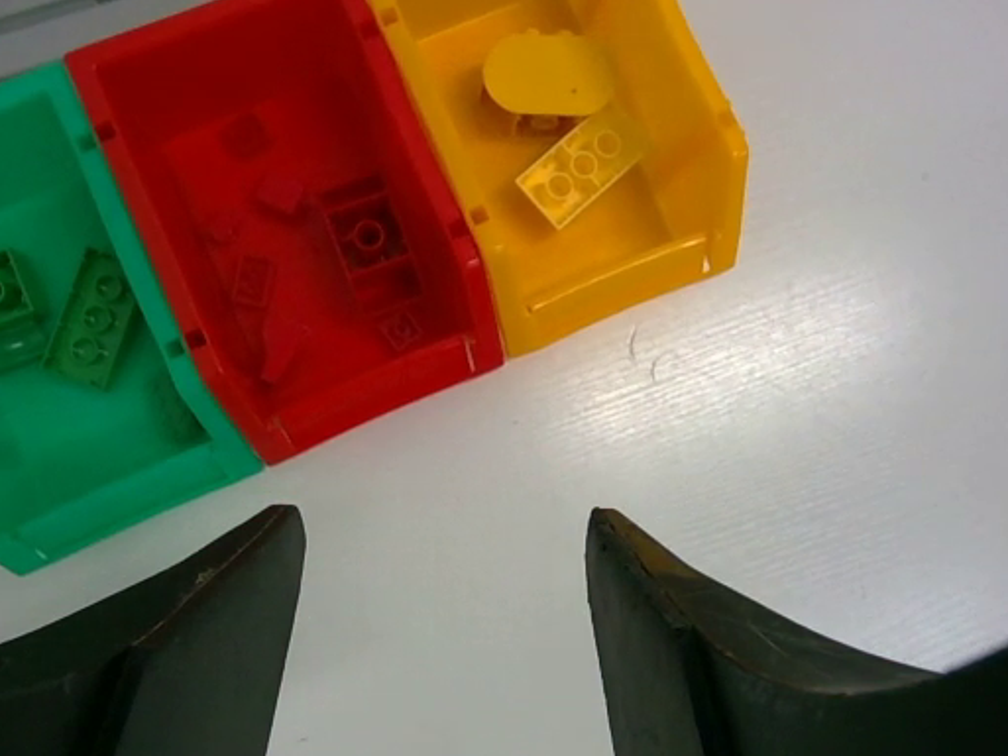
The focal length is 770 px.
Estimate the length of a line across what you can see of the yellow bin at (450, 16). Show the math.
Physical span ~ 11.7 cm
Opposite edges: (441, 154), (700, 51)
Span in the image = sqrt((700 - 441)**2 + (154 - 51)**2) = 279 px
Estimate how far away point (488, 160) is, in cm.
37.9
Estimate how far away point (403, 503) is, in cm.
38.3
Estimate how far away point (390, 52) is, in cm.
30.5
